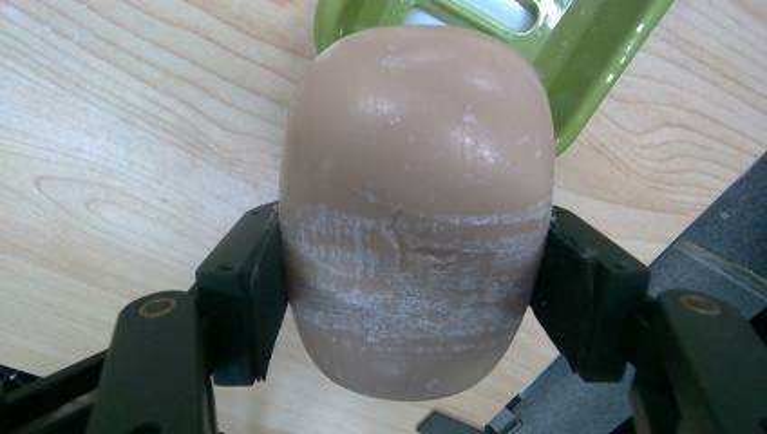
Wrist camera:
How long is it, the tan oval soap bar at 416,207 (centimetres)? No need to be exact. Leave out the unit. 8
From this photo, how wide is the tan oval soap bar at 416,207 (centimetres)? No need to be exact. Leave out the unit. 5
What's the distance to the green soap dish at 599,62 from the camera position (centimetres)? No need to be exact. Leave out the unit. 12
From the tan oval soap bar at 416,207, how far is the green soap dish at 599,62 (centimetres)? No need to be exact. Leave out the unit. 9
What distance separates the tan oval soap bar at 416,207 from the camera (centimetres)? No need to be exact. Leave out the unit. 7
